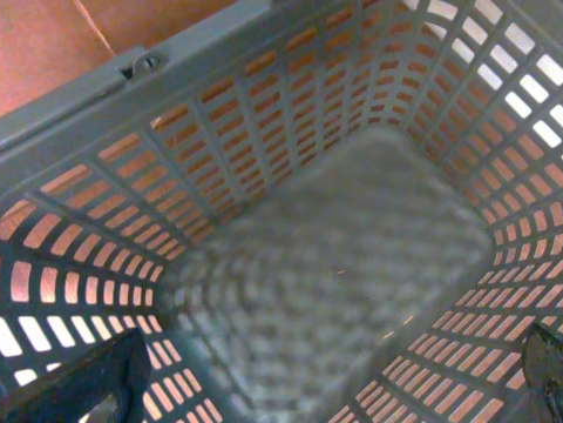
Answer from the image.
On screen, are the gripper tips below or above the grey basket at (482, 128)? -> below
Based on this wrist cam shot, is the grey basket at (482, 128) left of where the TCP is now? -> no
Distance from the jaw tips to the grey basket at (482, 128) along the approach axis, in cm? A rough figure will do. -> 30 centimeters
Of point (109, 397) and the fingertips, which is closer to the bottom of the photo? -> point (109, 397)
